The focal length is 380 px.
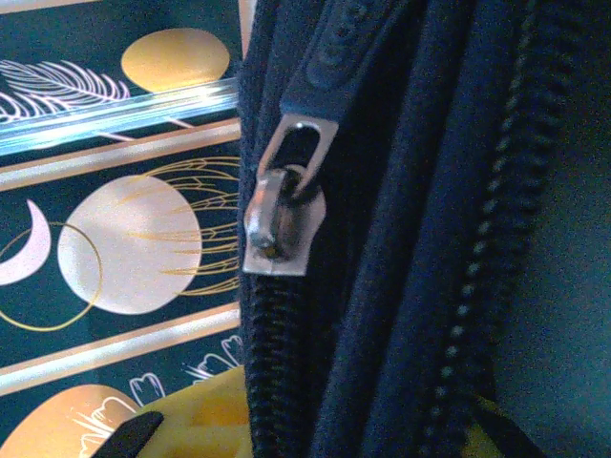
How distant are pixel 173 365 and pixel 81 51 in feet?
1.72

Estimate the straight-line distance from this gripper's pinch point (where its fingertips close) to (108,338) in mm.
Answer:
670

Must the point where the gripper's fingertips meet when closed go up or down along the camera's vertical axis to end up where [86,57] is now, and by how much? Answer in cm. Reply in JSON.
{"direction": "up", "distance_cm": 30.7}

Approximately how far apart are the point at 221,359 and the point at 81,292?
27.3 cm

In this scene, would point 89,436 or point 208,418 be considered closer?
point 208,418

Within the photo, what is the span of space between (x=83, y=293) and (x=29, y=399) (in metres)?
0.18

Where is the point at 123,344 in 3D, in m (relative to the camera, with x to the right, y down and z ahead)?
(-0.315, 0.194, 0.649)

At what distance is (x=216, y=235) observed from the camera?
70.4 cm

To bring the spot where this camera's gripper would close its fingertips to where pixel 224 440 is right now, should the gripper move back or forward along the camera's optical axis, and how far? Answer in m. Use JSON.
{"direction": "back", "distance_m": 0.035}

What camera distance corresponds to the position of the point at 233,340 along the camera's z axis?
66.8 cm

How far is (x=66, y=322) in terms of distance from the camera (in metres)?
0.65

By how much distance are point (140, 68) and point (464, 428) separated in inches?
28.49

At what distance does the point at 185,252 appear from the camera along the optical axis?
69.2 cm

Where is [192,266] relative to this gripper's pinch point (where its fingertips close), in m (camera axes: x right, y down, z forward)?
(-0.208, 0.027, 0.595)

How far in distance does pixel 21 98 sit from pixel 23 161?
124 mm

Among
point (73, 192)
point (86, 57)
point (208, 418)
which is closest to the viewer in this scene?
point (208, 418)

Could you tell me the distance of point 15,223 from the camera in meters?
0.67

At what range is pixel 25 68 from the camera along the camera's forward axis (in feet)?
1.85

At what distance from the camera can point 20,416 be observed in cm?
61.1

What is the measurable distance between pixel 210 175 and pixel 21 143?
0.34m

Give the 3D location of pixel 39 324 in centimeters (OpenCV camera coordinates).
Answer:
(-45.7, 15.8, 64.2)

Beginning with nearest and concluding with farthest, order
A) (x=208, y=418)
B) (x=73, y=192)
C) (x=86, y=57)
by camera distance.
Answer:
(x=208, y=418) → (x=86, y=57) → (x=73, y=192)

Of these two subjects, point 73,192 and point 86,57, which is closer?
point 86,57

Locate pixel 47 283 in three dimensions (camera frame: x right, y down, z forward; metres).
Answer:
(-0.453, 0.089, 0.656)

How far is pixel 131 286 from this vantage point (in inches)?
26.41

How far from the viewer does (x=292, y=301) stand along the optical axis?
6.9cm
